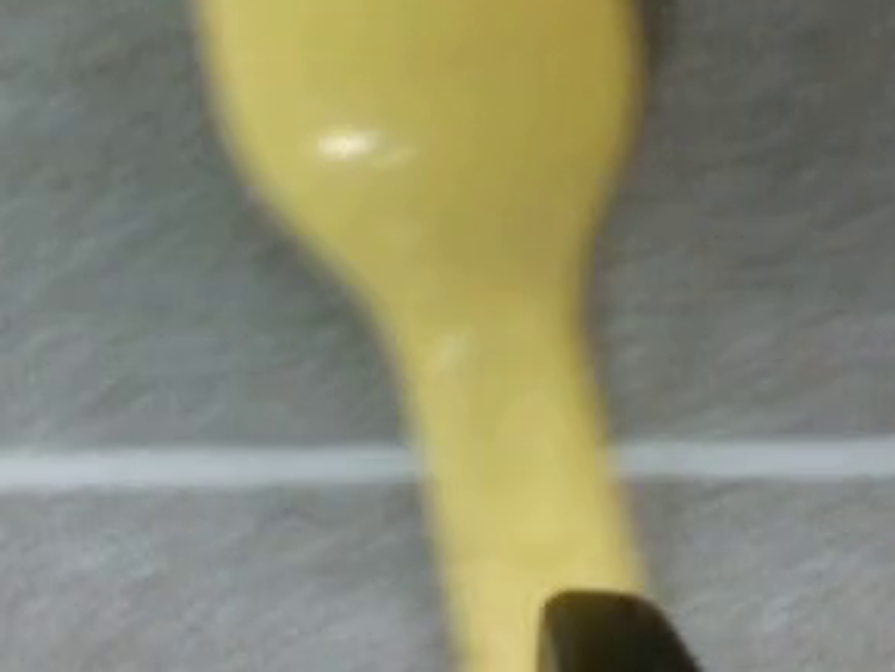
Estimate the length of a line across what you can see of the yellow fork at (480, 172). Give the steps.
Real size ≈ 2.5 cm
Edges: (289, 220), (626, 136)
Apparent size = √((626 - 289)² + (220 - 136)²) = 347 px
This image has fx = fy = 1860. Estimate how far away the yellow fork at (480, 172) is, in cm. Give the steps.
Distance = focal length · real size / apparent size = 1860 · 2.5 / 347 = 13.4 cm
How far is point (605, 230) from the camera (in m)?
0.15
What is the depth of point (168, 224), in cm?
15.2
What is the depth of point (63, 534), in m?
0.16
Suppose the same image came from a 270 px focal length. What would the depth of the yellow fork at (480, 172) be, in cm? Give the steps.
Distance = focal length · real size / apparent size = 270 · 2.5 / 347 = 1.9 cm
